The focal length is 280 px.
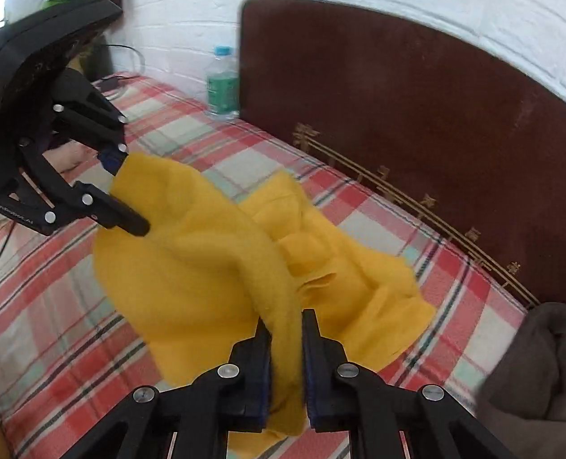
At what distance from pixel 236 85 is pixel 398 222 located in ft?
1.218

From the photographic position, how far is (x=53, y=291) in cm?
24.5

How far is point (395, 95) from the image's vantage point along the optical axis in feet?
0.965

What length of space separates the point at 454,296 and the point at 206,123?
497 mm

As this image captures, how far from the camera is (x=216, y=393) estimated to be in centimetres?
6.8

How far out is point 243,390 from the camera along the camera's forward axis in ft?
0.244

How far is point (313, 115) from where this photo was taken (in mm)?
397

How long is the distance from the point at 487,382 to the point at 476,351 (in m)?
0.040

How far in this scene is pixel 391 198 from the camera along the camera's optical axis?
375mm

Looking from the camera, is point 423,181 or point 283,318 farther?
point 423,181

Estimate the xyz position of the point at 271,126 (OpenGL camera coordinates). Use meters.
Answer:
(-0.021, 0.182, -0.467)

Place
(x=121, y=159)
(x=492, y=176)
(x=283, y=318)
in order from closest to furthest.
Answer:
(x=283, y=318) < (x=121, y=159) < (x=492, y=176)

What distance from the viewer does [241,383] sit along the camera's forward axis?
0.250 ft

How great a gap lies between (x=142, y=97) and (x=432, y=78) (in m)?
0.654

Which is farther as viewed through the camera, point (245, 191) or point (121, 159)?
point (245, 191)

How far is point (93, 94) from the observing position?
0.476 feet

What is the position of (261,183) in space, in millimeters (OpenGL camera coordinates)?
(-30, 64, -380)

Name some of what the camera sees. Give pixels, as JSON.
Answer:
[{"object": "crumpled brown garment", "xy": [556, 380]}, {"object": "plastic water bottle", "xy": [223, 84]}, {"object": "yellow cloth", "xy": [197, 268]}]
